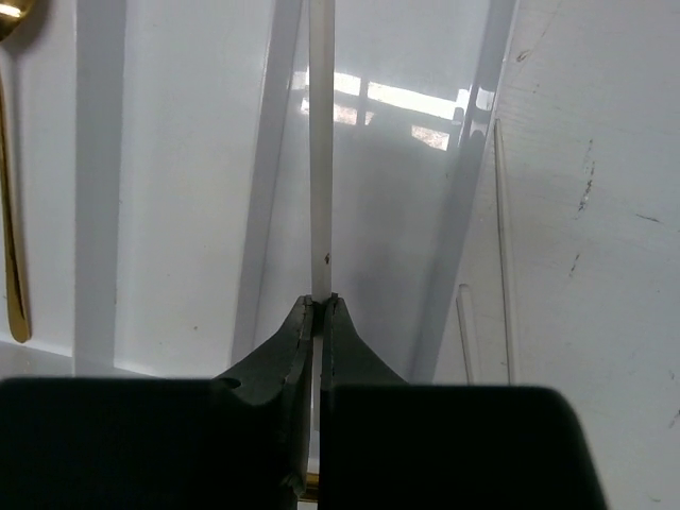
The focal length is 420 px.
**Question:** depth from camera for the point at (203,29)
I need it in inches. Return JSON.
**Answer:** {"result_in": 7.3}

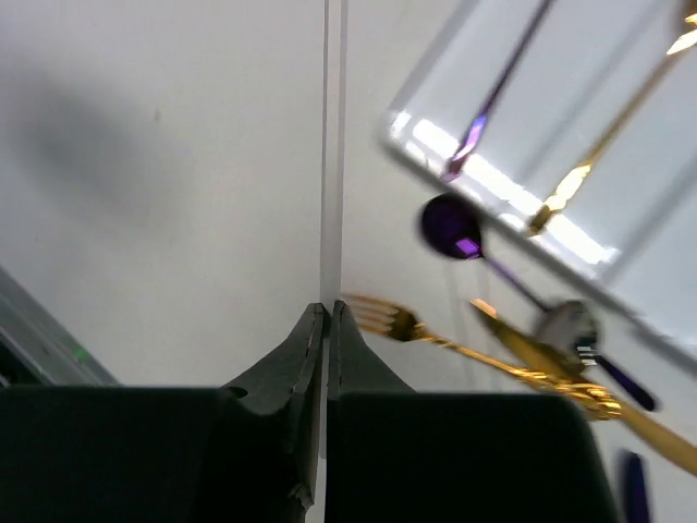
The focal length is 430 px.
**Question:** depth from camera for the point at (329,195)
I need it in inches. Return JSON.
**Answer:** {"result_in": 13.1}

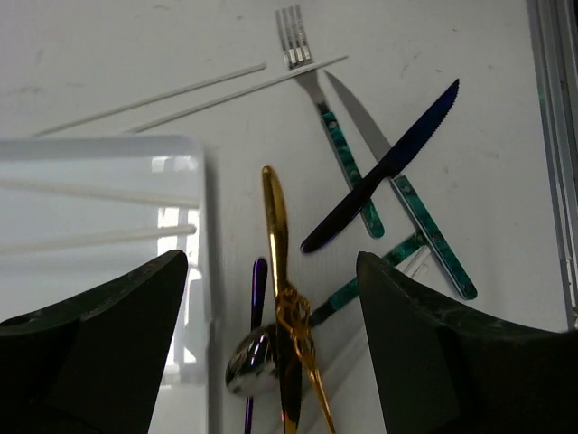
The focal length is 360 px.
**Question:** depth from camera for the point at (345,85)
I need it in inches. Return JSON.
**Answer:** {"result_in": 12.8}

